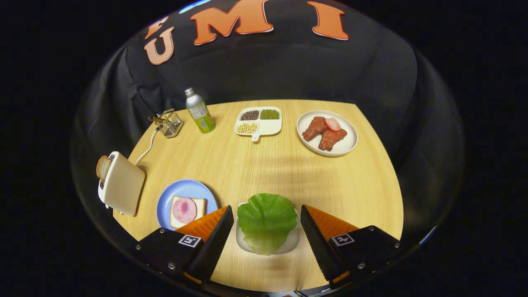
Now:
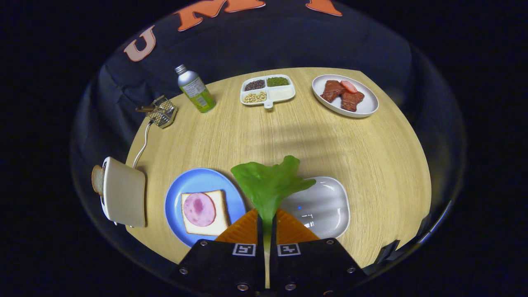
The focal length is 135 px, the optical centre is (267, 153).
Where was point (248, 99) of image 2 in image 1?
[241, 129]
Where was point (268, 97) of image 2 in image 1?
[257, 130]
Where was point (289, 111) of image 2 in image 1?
[272, 144]
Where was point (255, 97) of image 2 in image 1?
[247, 128]
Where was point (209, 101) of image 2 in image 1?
[209, 124]
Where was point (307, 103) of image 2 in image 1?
[289, 139]
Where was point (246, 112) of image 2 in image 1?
[237, 140]
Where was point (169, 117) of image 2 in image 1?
[175, 130]
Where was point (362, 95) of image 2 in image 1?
[344, 134]
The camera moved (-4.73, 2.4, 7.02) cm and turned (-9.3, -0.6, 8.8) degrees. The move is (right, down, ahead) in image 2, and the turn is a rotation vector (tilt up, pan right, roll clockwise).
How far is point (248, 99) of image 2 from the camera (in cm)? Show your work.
Same point in image 1: (241, 129)
Lens distortion: too large to triangulate
Depth by eye ~ 35.8 cm
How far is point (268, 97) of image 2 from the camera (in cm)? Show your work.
Same point in image 1: (257, 130)
Lens distortion: too large to triangulate
Depth by eye ~ 34.2 cm
